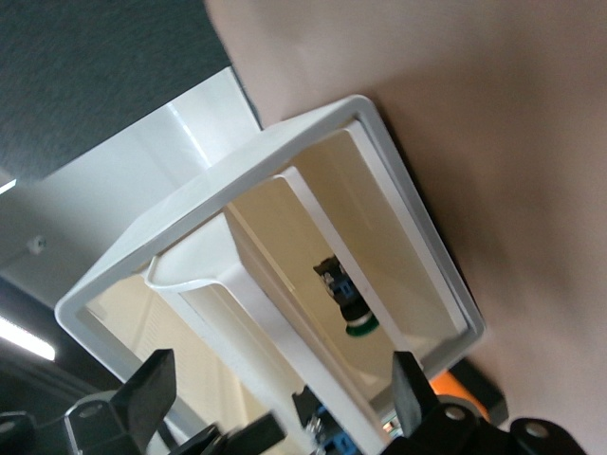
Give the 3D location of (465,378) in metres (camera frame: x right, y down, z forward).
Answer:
(0.220, 0.204, 0.506)

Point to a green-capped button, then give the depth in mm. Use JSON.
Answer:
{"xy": [357, 322], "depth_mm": 352}

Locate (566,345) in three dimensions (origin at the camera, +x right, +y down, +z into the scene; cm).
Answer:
(19.6, 8.6, 27.4)

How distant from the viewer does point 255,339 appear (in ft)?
1.01

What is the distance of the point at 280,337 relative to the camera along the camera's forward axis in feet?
0.60

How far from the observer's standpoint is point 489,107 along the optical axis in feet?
0.66

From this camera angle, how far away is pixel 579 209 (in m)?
0.19

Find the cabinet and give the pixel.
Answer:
[190, 199]

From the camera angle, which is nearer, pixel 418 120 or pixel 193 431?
pixel 418 120

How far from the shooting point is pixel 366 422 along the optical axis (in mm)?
220

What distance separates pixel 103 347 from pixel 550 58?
332 mm

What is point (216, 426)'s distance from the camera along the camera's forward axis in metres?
0.31

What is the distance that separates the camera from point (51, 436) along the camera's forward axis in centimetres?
10.2

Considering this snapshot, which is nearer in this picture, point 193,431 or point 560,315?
point 560,315

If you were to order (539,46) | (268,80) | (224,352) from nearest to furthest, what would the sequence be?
1. (539,46)
2. (224,352)
3. (268,80)

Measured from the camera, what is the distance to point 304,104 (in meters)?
0.46

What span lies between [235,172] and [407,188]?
14.8cm

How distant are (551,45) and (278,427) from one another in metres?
0.31
